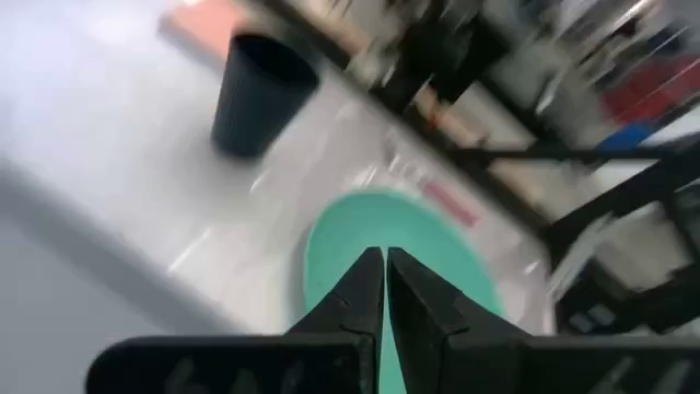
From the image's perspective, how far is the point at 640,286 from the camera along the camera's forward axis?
643 millimetres

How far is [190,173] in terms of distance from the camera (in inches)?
12.22

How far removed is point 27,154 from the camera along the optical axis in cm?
25.0

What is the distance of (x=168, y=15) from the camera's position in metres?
0.398

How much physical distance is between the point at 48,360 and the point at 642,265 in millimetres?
835

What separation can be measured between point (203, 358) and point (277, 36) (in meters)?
0.329

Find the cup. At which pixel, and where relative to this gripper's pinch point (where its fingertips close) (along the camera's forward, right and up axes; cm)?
(254, 92), offset (16.9, -8.8, 10.4)

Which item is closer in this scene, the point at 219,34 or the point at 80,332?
the point at 80,332

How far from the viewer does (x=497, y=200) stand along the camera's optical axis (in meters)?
0.591

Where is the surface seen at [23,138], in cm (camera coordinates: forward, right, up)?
(25.4, -23.9, 4.5)

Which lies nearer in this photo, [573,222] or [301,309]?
[301,309]

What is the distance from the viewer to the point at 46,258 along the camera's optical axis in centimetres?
22.3

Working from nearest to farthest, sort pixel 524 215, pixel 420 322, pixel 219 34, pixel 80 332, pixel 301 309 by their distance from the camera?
pixel 420 322
pixel 80 332
pixel 301 309
pixel 219 34
pixel 524 215

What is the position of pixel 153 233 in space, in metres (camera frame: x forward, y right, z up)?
(0.266, -0.151, -0.025)

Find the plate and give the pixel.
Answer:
[438, 263]

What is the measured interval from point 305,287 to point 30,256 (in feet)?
0.608

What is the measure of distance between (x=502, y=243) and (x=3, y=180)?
0.547 m

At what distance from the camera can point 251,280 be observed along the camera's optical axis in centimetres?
28.7

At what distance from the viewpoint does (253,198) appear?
33.2cm
